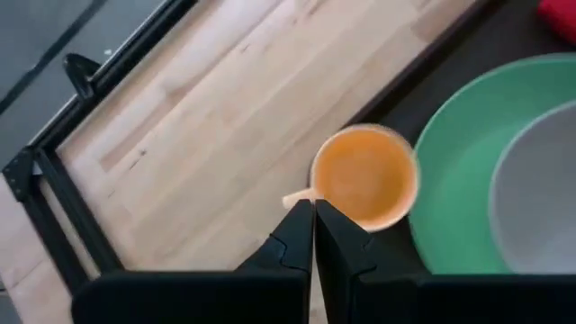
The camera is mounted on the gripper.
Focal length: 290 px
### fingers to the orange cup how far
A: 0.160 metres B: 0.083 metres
A

